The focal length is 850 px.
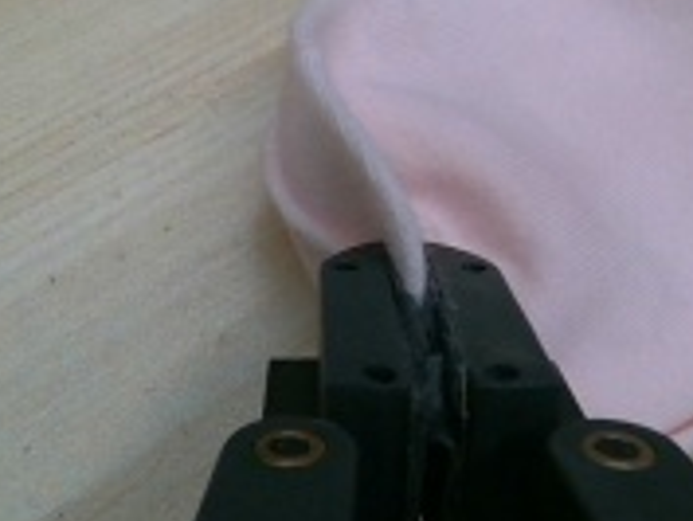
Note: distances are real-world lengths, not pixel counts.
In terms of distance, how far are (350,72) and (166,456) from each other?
0.057 metres

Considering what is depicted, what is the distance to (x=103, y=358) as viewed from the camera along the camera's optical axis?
0.113 m

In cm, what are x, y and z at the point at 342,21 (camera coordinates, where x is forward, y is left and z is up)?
(12.2, 0.1, 3.4)

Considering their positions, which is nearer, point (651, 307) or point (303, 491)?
point (303, 491)

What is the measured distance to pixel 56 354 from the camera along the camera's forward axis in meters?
0.112

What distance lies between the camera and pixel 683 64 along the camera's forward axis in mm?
138

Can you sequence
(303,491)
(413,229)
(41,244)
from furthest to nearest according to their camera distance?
(41,244) → (413,229) → (303,491)

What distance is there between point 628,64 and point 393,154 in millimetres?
49

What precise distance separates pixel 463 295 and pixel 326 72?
0.038 meters

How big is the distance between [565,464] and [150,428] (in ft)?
0.199

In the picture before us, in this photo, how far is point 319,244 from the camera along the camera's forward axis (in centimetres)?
10.6

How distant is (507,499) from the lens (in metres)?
0.074

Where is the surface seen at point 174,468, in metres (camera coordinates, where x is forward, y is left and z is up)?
(0.108, 0.022, -0.027)

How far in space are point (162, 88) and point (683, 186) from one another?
0.264 ft

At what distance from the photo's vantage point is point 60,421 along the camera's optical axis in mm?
108

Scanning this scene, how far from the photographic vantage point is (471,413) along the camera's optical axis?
0.074 m

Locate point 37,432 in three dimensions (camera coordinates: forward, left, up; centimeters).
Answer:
(10.7, 3.9, -2.2)

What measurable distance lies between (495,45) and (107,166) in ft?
0.202

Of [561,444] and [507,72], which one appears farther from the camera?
[507,72]

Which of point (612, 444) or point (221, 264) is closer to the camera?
point (612, 444)

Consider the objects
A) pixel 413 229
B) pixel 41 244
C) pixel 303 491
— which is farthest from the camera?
pixel 41 244

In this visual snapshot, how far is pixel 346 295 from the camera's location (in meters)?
0.088

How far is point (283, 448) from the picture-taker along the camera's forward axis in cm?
6.9
